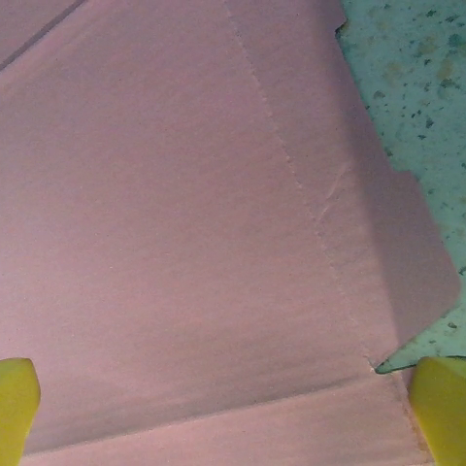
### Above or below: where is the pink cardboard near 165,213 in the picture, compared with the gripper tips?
Above.

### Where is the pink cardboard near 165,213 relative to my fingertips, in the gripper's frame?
Left: 0.018 meters, up: 0.027 meters and forward: 0.039 meters.

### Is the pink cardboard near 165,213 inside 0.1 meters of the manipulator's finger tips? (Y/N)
Y.

